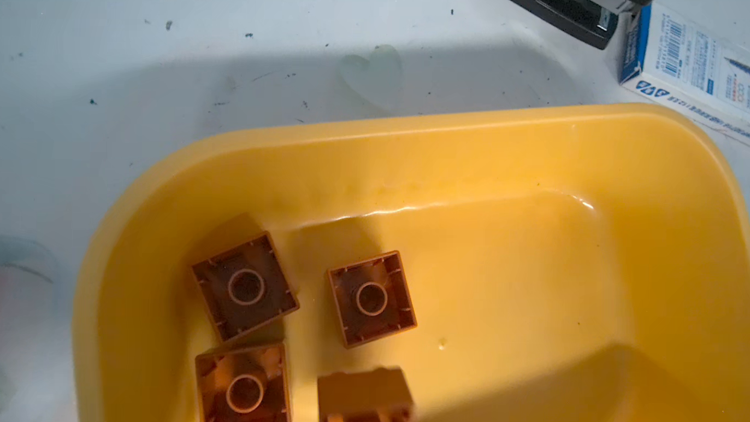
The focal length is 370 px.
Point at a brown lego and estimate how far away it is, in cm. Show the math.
Pixel: (369, 285)
Opposite edges: (336, 308), (408, 290)
Apparent span = sqrt((408 - 336)^2 + (308 - 290)^2) = 74 px
True span ≈ 3.2 cm
Distance from the camera = focal length * true span / apparent span = 370 * 3.2 / 74 = 16.0 cm
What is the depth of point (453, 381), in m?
0.182
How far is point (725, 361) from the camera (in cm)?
16.4
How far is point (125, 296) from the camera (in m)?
0.109
